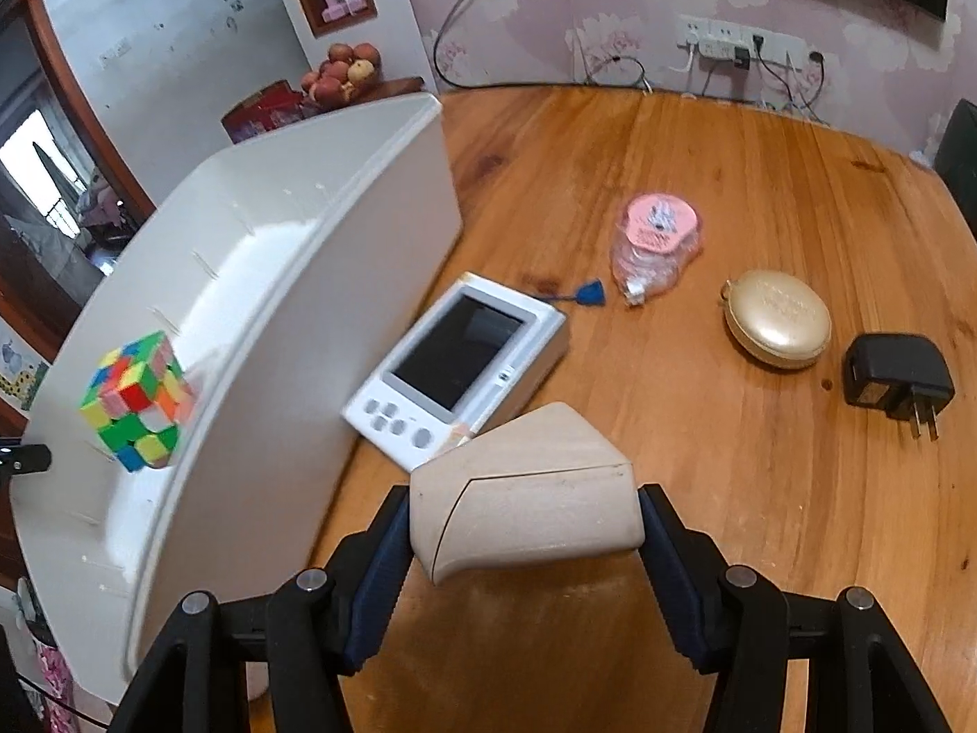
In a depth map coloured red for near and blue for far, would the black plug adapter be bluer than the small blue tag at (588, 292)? no
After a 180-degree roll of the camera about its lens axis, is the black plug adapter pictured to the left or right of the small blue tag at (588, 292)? left
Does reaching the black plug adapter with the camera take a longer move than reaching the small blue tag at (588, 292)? no
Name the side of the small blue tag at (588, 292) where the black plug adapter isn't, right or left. left
